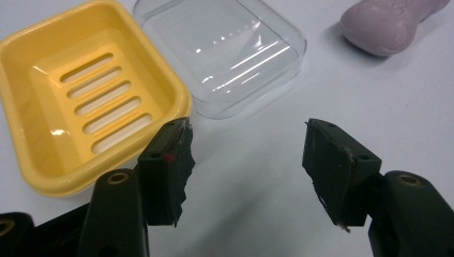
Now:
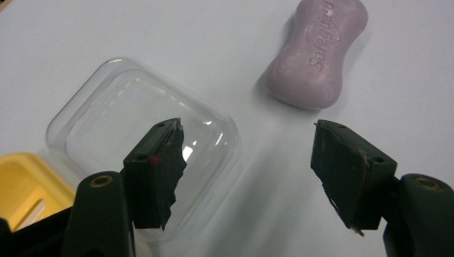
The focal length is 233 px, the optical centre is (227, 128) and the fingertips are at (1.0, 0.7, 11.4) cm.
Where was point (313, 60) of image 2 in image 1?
[396, 5]
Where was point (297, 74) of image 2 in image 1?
[377, 12]
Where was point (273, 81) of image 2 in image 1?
[351, 16]
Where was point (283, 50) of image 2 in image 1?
out of view
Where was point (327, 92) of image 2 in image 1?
[400, 34]
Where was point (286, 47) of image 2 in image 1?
out of view
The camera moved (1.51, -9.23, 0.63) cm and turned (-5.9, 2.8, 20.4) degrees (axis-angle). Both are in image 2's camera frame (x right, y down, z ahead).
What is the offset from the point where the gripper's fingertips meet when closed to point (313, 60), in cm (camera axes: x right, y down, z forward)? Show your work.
Match in image 1: (396, 5)
Lens distortion: small
Without the rotation = (396, 5) rotated by (5.9, -2.8, -20.4) degrees = (332, -76)
Parallax in y = -76 - 60 = -136 px
Pixels from centre = -76 - 128 = -204 px
Depth = (focal length × move down - pixels from centre × move ahead) / parallax = (233 × (-9.23) - (-204) × 0.63) / (-136) = (-2150.59 - (-128.52)) / (-136) = -2022.07 / (-136) = 14.9 cm
Right of the camera = (x - centre x) × depth / focal length = (313 - 227) × 14.9 / 233 = 5.5 cm
Down from the camera = (y - centre y) × depth / focal length = (60 - 128) × 14.9 / 233 = -4.3 cm
Offset = (right, down, depth) - fingertips = (5.5, -4.3, 14.9) - (1.0, 0.7, 11.4) = (4.5, -5.0, 3.5) cm
Between the fingers? no
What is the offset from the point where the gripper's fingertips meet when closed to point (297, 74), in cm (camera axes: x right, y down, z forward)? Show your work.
Match in image 1: (377, 12)
Lens distortion: small
Without the rotation = (377, 12) rotated by (5.9, -2.8, -20.4) degrees = (316, -62)
Parallax in y = -62 - 74 = -136 px
Pixels from centre = -62 - 128 = -190 px
Depth = (focal length × move down - pixels from centre × move ahead) / parallax = (233 × (-9.23) - (-190) × 0.63) / (-136) = (-2150.59 - (-119.7)) / (-136) = -2030.89 / (-136) = 14.9 cm
Right of the camera = (x - centre x) × depth / focal length = (297 - 227) × 14.9 / 233 = 4.5 cm
Down from the camera = (y - centre y) × depth / focal length = (74 - 128) × 14.9 / 233 = -3.5 cm
Offset = (right, down, depth) - fingertips = (4.5, -3.5, 14.9) - (1.0, 0.7, 11.4) = (3.5, -4.2, 3.5) cm
Between the fingers? no
